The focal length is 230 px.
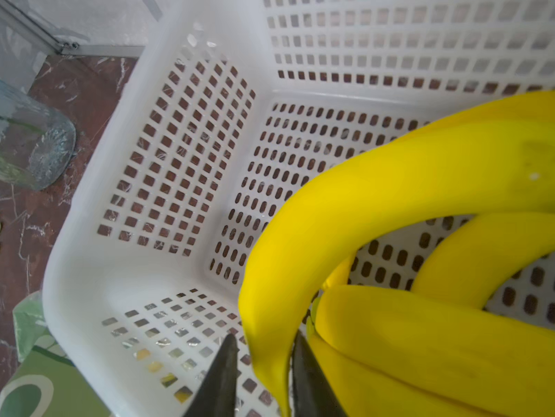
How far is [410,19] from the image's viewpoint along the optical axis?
14.9 cm

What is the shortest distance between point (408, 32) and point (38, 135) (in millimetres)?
454

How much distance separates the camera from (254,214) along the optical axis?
21.2cm

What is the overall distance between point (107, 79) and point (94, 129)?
0.284 feet

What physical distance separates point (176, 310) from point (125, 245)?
0.058 meters

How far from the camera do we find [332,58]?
7.48 inches

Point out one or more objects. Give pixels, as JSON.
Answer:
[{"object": "basket", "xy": [171, 162]}, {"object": "banana", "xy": [406, 181]}]

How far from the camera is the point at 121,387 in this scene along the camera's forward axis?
102 millimetres

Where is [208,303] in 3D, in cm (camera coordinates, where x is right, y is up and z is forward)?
(-5.5, -7.0, 18.0)

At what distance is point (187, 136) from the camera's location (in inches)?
10.20

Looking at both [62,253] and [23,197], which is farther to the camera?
[23,197]

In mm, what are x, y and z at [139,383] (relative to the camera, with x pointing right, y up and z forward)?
(-65, -76, 105)

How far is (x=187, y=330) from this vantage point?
14.7 centimetres

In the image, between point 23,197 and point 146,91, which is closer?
point 146,91

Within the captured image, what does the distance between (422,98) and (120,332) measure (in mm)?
247

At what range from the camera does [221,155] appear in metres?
0.213

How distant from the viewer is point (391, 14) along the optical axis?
151mm

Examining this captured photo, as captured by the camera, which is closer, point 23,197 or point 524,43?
point 524,43
